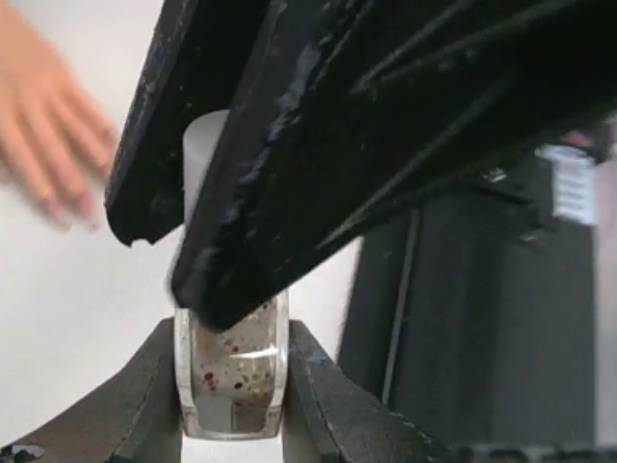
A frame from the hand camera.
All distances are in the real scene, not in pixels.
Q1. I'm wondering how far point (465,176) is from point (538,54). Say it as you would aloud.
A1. two centimetres

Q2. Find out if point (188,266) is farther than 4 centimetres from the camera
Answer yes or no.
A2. yes

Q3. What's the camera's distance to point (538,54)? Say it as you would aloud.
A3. ten centimetres

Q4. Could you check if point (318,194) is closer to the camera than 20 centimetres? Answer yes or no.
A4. yes

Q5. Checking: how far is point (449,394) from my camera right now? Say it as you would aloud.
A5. forty centimetres

